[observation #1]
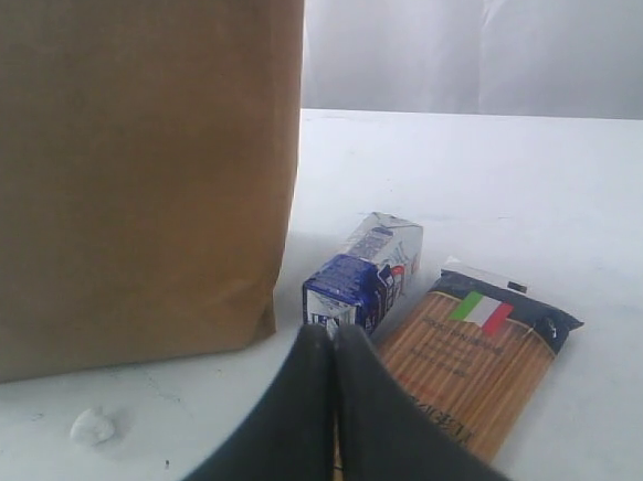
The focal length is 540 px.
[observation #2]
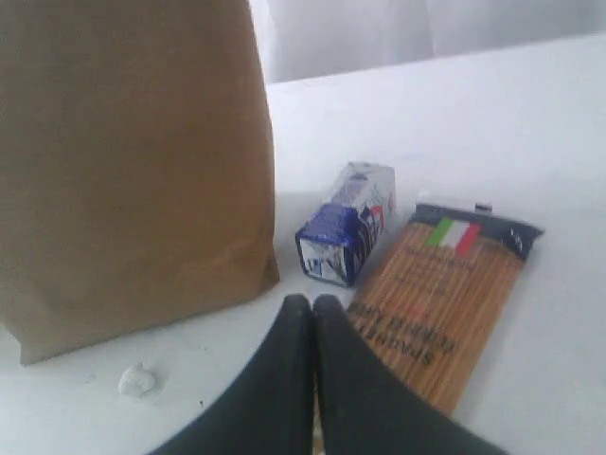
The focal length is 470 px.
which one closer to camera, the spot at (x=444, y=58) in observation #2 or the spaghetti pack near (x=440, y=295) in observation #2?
Between the spot at (x=444, y=58) in observation #2 and the spaghetti pack near (x=440, y=295) in observation #2, the lens is nearest to the spaghetti pack near (x=440, y=295) in observation #2.
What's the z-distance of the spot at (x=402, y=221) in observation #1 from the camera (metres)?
Relative to the camera, the spot at (x=402, y=221) in observation #1 sits at a depth of 0.399 m.
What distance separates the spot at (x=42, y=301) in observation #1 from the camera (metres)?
The camera depth at the spot at (x=42, y=301) in observation #1 is 0.317 m.
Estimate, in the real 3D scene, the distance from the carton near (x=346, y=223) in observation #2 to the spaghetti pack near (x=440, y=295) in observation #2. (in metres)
The distance of the carton near (x=346, y=223) in observation #2 from the spaghetti pack near (x=440, y=295) in observation #2 is about 0.083 m.
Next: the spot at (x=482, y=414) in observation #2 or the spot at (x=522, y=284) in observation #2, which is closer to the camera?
Of the spot at (x=482, y=414) in observation #2 and the spot at (x=522, y=284) in observation #2, the shallower in depth is the spot at (x=482, y=414) in observation #2.
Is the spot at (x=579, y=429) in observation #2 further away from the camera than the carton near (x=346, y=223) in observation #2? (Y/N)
N.
